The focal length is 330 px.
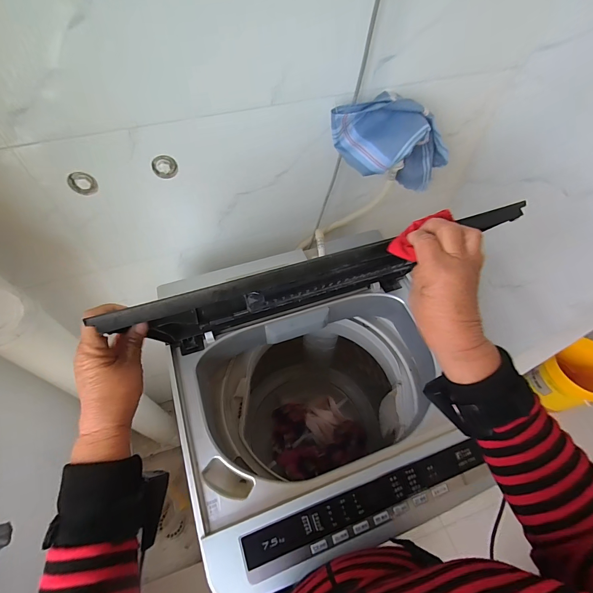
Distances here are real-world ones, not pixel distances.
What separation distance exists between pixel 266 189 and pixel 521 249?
65.4 cm

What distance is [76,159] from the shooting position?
1.890ft

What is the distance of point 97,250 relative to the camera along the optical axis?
71.3 centimetres

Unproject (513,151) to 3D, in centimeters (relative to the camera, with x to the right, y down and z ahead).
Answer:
(51.7, -34.6, 77.9)

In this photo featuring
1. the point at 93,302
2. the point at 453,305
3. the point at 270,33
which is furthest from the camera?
the point at 93,302

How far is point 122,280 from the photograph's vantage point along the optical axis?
0.782 meters

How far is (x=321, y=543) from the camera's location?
491mm

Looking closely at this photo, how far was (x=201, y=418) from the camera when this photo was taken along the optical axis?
57.6cm

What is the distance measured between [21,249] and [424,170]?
82.7cm

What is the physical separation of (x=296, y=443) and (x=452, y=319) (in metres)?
0.888

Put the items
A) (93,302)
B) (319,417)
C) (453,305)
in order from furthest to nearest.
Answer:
(319,417) > (93,302) > (453,305)

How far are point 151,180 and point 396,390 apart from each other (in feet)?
2.370

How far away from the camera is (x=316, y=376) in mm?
1192

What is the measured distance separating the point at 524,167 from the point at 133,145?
851 mm

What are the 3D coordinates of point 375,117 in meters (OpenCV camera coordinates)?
(0.150, -0.340, 0.621)

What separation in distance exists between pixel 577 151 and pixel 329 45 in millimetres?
531

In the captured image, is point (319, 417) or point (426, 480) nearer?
point (426, 480)

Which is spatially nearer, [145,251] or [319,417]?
[145,251]

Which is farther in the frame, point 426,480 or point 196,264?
point 196,264

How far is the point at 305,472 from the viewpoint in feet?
3.302

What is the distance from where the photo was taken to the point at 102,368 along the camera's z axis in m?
0.333

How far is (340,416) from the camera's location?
44.06 inches

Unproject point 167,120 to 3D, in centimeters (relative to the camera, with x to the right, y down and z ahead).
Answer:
(-23.4, -32.0, 59.3)
